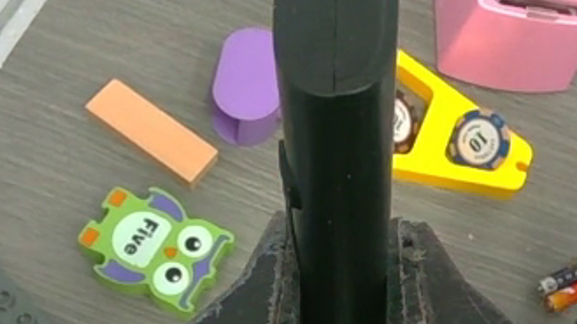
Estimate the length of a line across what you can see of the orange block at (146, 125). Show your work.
Physical size ≈ 7.6 cm
Endpoints: (99, 92), (206, 169)
Size in pixels = sqrt((206 - 99)^2 + (169 - 92)^2) = 132 px
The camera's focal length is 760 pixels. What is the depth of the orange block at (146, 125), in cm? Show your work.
Distance = focal length * physical size / size in pixels = 760 * 7.6 / 132 = 43.8 cm
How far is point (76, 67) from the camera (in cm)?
44.7
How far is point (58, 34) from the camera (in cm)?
45.5
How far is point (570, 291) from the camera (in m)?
0.437
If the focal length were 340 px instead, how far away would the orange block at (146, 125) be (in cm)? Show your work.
Distance = focal length * physical size / size in pixels = 340 * 7.6 / 132 = 19.6 cm
